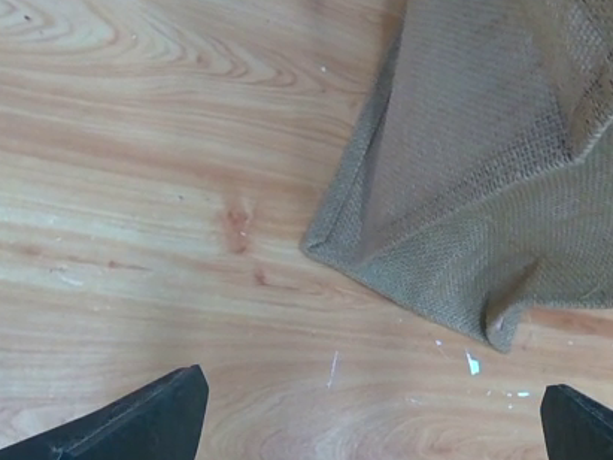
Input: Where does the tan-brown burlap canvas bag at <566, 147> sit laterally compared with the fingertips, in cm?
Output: Right by 6.3cm
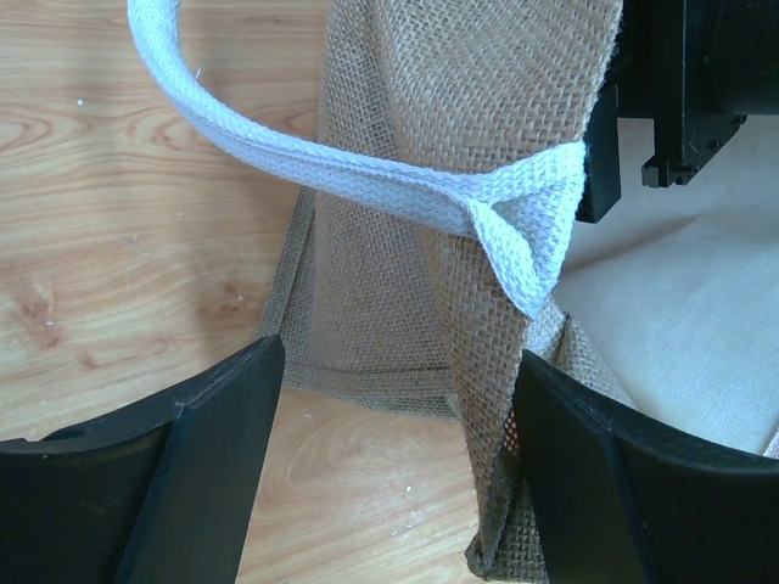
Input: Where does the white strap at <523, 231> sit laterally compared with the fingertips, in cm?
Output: Right by 2.8cm
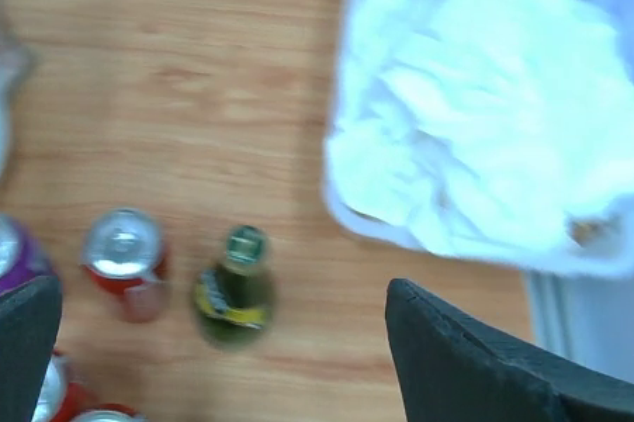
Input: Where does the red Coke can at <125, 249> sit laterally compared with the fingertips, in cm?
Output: Left by 7.8cm
